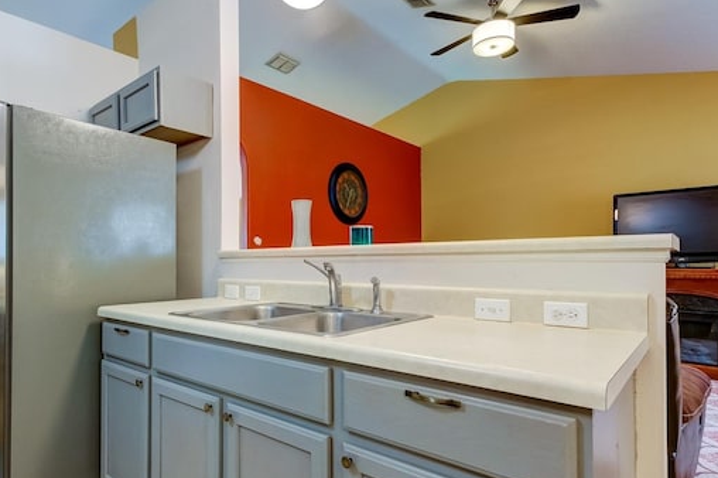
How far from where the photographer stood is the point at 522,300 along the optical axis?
4.58 ft

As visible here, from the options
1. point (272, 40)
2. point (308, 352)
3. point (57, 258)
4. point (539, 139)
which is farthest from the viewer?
point (539, 139)

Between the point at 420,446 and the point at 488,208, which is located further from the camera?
the point at 488,208

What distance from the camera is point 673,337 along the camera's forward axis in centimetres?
129

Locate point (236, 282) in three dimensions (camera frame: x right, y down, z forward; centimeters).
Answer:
(-65, 23, 228)

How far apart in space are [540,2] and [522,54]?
4.16ft

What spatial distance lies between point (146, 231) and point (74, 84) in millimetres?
1311

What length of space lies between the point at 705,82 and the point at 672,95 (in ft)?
0.92

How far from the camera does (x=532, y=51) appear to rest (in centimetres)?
475

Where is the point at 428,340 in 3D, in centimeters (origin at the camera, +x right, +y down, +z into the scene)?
(18, 26, 112)

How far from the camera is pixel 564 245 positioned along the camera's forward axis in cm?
132

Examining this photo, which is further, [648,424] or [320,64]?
[320,64]

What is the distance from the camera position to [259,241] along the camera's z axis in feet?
13.3

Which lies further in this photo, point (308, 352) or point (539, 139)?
point (539, 139)

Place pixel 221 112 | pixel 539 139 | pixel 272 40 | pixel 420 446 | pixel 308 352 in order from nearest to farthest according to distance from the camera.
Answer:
pixel 420 446
pixel 308 352
pixel 221 112
pixel 272 40
pixel 539 139

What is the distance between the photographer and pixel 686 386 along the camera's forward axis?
6.06 ft

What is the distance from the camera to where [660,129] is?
468cm

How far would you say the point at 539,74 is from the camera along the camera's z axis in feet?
17.7

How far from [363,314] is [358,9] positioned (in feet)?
11.4

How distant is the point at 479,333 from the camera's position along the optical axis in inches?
48.5

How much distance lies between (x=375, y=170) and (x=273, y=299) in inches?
155

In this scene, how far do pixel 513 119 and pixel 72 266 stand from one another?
5384 mm

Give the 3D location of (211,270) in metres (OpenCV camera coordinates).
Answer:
(-0.85, 0.18, 2.45)
